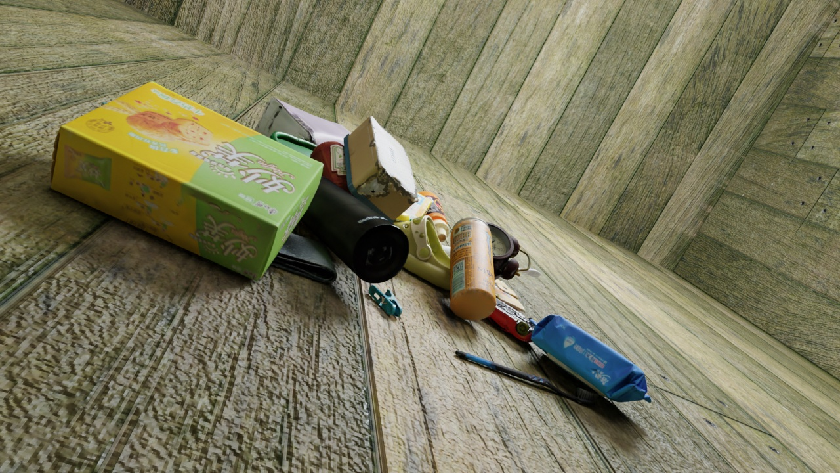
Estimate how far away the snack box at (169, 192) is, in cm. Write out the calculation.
Edge pixels: (64, 123), (295, 228)
True size across the view ~ 25.3 cm
Size in the image = sqrt((295 - 64)**2 + (228 - 123)**2) = 254 px
Focal length ~ 600 px
Distance from the camera = focal length * true size / size in the image = 600 * 25.3 / 254 = 59.8 cm
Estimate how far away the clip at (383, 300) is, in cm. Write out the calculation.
Edge pixels: (371, 285), (400, 316)
True size across the view ~ 4.8 cm
Size in the image = sqrt((400 - 371)**2 + (316 - 285)**2) = 42 px
Distance from the camera = focal length * true size / size in the image = 600 * 4.8 / 42 = 68.6 cm
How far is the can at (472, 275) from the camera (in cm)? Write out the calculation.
Edge pixels: (472, 217), (472, 320)
True size across the view ~ 13.6 cm
Size in the image = 320 - 217 = 103 px
Distance from the camera = focal length * true size / size in the image = 600 * 13.6 / 103 = 79.2 cm
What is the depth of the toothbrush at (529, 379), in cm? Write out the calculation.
Edge pixels: (455, 354), (596, 401)
True size across the view ~ 16.5 cm
Size in the image = sqrt((596 - 455)**2 + (401 - 354)**2) = 149 px
Distance from the camera = focal length * true size / size in the image = 600 * 16.5 / 149 = 66.4 cm
